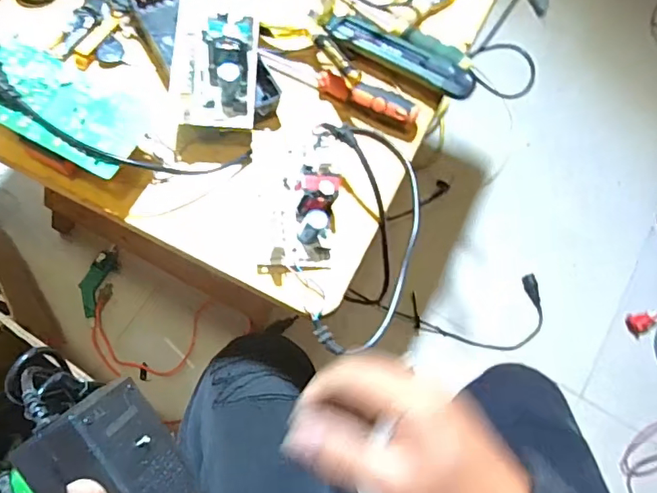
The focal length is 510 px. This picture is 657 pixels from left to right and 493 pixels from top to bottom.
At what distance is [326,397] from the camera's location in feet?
0.973

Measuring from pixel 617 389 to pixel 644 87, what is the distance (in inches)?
26.43

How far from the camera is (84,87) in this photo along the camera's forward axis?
0.420 meters

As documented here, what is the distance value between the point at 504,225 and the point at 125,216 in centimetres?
85.2

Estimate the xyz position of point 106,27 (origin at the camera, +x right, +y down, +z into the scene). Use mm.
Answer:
(-219, -211, 485)

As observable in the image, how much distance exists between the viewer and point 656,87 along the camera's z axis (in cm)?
124.5

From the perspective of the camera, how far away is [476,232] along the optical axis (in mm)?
1117

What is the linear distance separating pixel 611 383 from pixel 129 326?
2.994 ft

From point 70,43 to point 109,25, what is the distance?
0.042 m

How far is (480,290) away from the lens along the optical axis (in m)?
1.077

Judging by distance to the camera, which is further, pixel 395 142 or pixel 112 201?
pixel 395 142

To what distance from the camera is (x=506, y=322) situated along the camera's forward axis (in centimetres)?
105.8

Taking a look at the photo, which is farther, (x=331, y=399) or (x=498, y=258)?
(x=498, y=258)

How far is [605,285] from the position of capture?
106.7 cm

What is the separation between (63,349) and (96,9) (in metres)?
0.625

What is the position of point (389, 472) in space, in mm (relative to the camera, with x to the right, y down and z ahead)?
(31, 123, 270)

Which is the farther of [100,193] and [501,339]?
[501,339]

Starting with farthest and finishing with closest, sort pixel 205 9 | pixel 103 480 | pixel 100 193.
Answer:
pixel 205 9 > pixel 100 193 > pixel 103 480

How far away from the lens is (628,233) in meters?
1.117

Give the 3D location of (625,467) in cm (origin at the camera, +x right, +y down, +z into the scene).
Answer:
(51.8, 40.0, 95.9)

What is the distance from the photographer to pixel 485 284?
3.545 feet

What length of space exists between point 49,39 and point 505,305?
0.912 meters

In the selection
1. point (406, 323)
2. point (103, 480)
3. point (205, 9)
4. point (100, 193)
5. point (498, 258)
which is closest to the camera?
point (103, 480)
